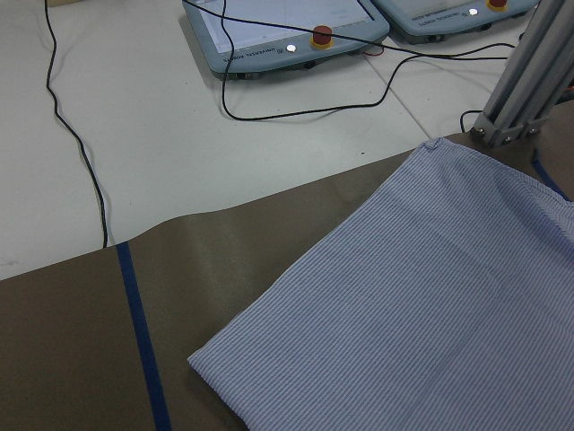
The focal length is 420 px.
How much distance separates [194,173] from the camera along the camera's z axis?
0.540m

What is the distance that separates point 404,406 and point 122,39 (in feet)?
2.241

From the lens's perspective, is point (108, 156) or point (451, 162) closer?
point (451, 162)

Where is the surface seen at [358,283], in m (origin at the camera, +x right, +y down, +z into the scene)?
(0.058, 0.054, 0.344)

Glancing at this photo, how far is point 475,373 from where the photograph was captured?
306 millimetres

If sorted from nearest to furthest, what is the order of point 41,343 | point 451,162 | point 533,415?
1. point 533,415
2. point 41,343
3. point 451,162

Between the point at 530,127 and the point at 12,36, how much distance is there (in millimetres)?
782

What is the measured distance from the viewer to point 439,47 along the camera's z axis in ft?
2.264

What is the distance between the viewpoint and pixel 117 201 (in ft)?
1.687

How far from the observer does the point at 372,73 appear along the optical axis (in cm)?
65.4

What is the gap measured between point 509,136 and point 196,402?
37.8cm

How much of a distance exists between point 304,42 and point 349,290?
442 millimetres

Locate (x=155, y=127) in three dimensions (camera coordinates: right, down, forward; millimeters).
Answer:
(-185, -127, 585)

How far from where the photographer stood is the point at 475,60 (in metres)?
0.676

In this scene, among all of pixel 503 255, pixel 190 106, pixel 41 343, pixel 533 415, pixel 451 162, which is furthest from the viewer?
pixel 190 106

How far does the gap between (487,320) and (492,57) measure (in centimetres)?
52.1

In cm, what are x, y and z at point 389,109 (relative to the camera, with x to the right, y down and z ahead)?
(15.0, -16.0, 61.2)

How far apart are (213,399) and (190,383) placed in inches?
0.80

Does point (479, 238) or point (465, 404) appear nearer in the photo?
point (465, 404)

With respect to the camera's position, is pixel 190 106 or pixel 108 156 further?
pixel 190 106

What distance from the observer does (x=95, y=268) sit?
348 mm

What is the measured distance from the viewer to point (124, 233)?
19.27 inches

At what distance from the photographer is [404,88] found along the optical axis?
0.636 metres
